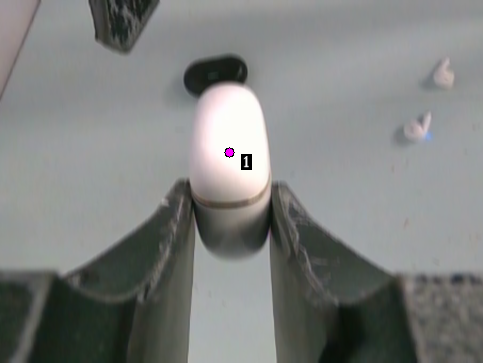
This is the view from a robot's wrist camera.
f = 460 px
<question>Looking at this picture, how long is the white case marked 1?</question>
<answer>about 2.1 inches</answer>
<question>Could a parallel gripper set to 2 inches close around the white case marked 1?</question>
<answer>yes</answer>
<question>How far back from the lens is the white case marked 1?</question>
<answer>about 5.0 inches</answer>
